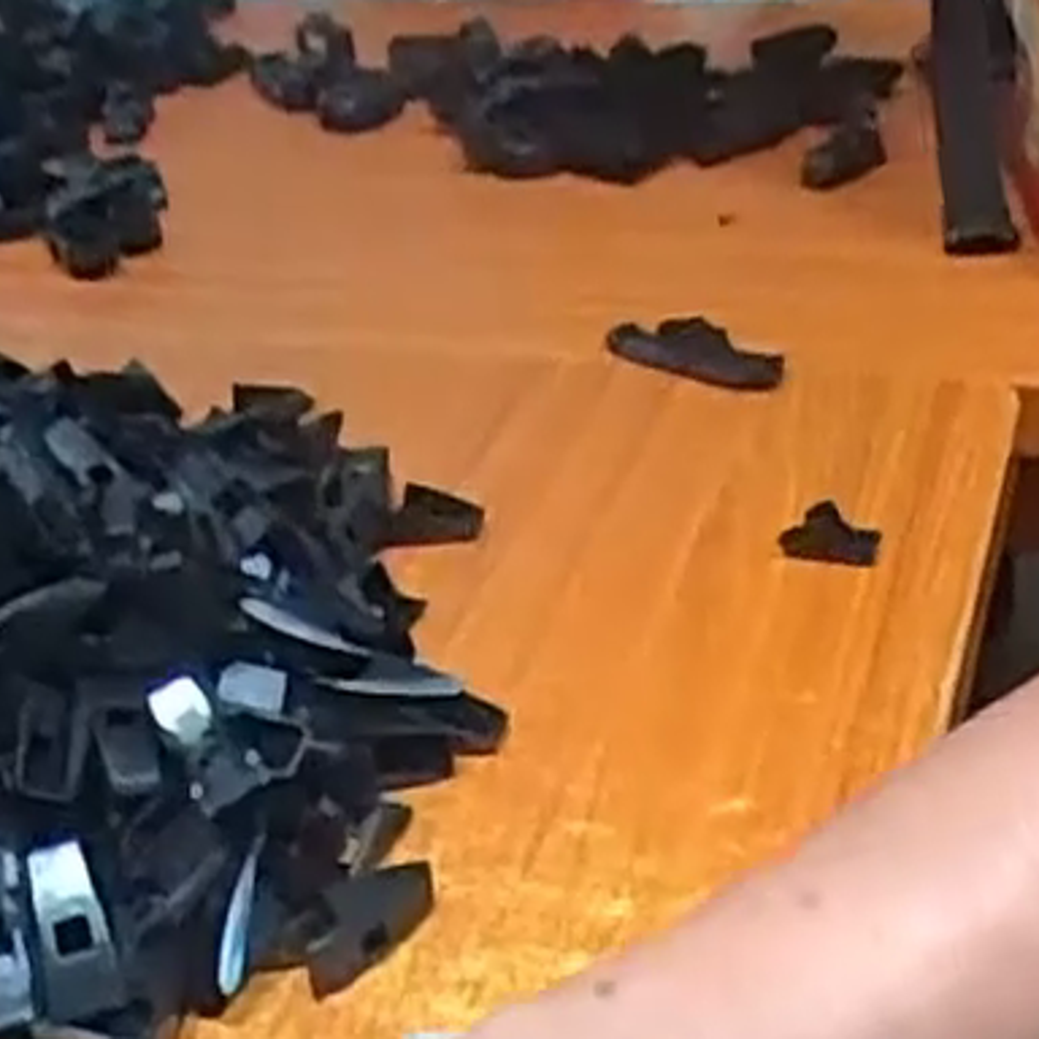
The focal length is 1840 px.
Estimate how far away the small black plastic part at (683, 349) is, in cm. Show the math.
Edge pixels: (609, 329), (783, 380)
Real span ≈ 6.9 cm
Span in the image = √((783 - 609)² + (380 - 329)²) = 181 px
Distance from the camera = focal length · real span / span in the image = 1840 · 6.9 / 181 = 70.1 cm
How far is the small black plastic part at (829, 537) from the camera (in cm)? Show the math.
Edge pixels: (777, 537), (879, 550)
Real span ≈ 3.3 cm
Span in the image = √((879 - 777)² + (550 - 537)²) = 103 px
Distance from the camera = focal length · real span / span in the image = 1840 · 3.3 / 103 = 59.0 cm
